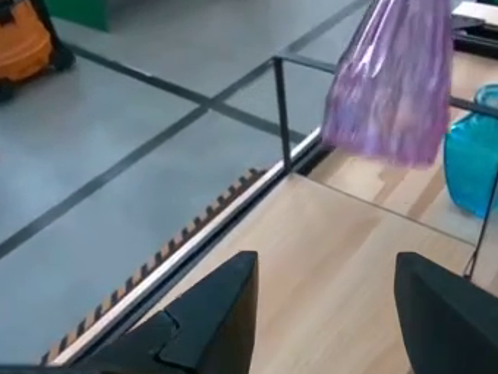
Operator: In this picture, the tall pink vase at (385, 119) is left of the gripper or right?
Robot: right
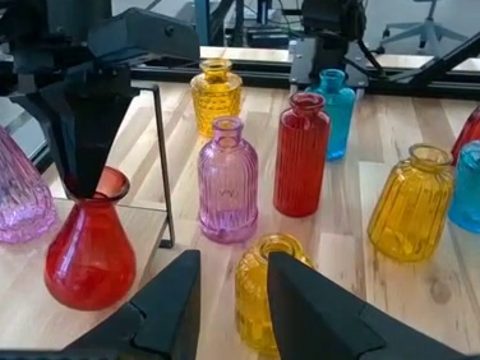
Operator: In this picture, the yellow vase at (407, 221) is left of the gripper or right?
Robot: right
